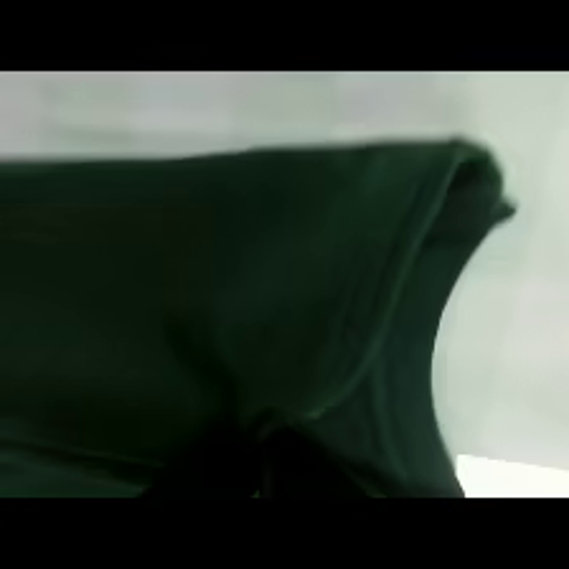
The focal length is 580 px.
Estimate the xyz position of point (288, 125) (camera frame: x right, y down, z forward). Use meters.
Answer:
(0.016, -0.073, 0.224)

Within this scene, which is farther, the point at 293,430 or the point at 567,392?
the point at 567,392

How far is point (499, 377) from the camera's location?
0.268 m

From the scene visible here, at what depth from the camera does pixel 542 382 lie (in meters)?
0.270

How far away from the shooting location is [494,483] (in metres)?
0.300

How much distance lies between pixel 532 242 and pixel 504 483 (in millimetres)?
132

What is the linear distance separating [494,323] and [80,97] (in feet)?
0.652

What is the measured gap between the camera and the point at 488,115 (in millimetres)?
222

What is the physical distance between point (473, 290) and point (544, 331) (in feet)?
0.138

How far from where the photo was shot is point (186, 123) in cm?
23.6

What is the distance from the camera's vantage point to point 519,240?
0.775ft

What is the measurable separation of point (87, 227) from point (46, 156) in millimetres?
36

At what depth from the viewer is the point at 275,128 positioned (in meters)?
0.225

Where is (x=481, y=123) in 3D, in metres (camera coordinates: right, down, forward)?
(0.090, -0.074, 0.223)

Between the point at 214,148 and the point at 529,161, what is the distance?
123mm

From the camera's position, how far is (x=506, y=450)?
290 millimetres

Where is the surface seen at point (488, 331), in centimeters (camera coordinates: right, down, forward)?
(10.6, 0.7, 25.5)

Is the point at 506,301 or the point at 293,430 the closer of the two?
the point at 293,430

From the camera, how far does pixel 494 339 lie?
25.7 cm

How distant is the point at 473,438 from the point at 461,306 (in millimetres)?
79
